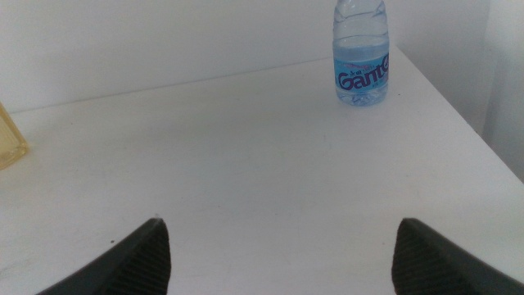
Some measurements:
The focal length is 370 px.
> how much left or right till im lined up with the bottle @ <361, 37>
right by 4.1 in
> How deep is the bottle @ <361, 37> relative to the fingertips, in the gripper's pointing direction?
roughly 13.2 in
> How far is the bottle @ <361, 37> from the tool's pointing line, up or down, in the wrist camera image?
up by 1.6 in
